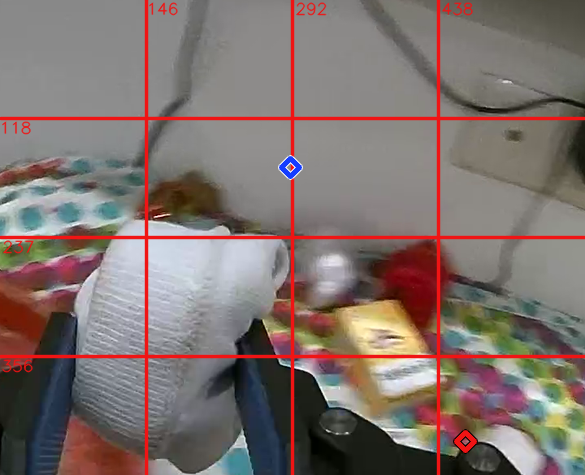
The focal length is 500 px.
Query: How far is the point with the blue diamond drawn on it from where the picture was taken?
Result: Around 46.7 centimeters.
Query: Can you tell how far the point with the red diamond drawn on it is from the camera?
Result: Around 34.6 centimeters.
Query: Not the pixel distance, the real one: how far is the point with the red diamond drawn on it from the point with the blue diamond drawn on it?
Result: Around 28.6 centimeters.
